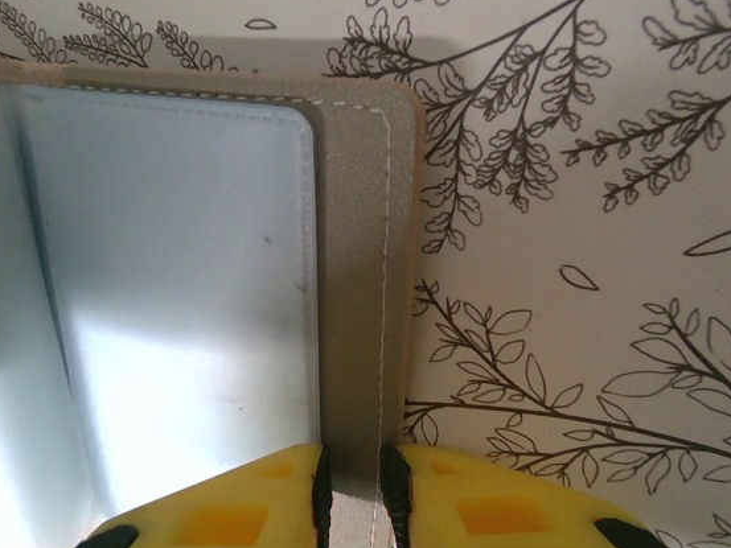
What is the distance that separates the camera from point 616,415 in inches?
3.01

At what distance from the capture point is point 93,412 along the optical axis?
0.353ft

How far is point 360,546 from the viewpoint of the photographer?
10.0cm

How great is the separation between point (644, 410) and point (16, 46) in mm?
121

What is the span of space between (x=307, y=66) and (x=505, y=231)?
0.04m

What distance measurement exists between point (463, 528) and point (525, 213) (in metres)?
0.04

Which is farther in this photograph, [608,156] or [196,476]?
[196,476]

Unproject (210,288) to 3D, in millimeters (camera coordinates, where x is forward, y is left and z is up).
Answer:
(87, 26, -2)

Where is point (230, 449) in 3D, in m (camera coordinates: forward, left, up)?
(0.099, 0.026, -0.034)

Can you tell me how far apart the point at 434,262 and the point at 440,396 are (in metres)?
0.02

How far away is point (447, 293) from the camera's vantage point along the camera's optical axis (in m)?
0.08

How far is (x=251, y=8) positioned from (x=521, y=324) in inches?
2.40

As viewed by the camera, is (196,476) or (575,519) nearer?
(575,519)

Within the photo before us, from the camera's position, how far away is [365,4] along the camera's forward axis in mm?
69

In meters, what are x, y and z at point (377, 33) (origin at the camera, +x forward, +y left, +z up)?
(0.070, -0.002, 0.033)

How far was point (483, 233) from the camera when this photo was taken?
0.07 m

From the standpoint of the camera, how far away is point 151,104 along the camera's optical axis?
0.260ft

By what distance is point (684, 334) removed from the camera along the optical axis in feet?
0.23

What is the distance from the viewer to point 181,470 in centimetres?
10.6

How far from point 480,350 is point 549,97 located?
0.124ft

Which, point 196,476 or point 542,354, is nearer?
point 542,354
